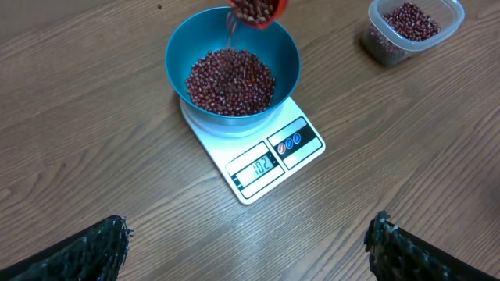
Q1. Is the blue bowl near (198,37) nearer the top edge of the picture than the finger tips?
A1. yes

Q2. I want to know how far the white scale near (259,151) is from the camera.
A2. about 14.0 inches

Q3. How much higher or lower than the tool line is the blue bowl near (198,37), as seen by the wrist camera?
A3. 1.8 inches up

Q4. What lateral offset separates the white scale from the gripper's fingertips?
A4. 0.5 inches right

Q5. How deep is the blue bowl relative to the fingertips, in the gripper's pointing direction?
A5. about 12.1 inches

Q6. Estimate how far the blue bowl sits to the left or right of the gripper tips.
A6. 2.8 inches left

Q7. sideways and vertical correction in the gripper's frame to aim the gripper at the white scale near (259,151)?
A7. 0.5 inches right, 3.8 inches down

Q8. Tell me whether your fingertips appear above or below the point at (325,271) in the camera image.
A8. above

